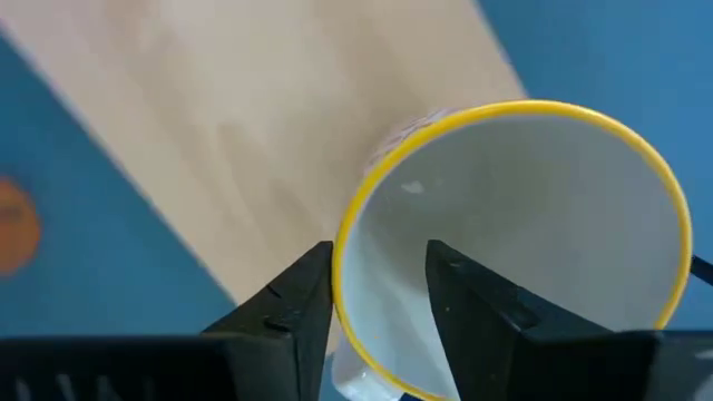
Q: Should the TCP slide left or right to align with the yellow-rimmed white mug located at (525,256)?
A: Right.
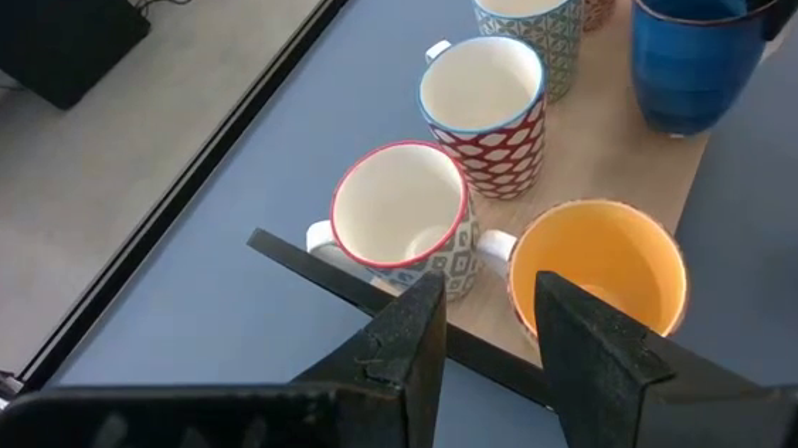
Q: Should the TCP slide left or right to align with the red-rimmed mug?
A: Left.
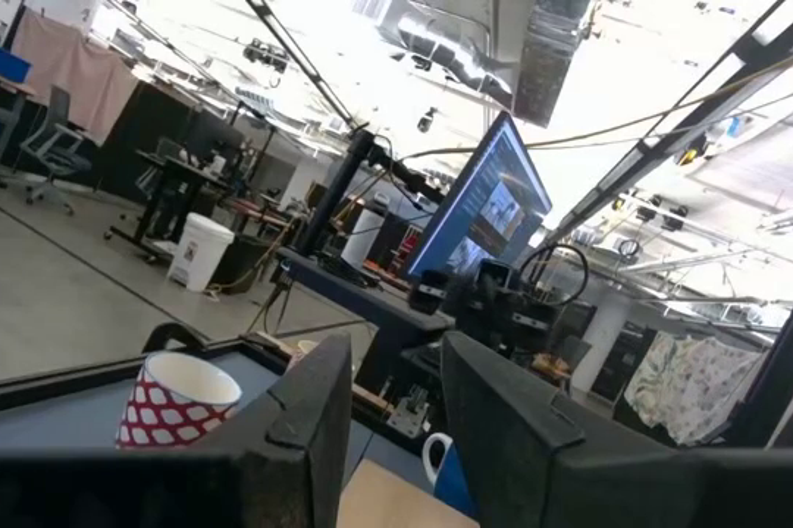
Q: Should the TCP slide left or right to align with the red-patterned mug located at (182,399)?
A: Left.
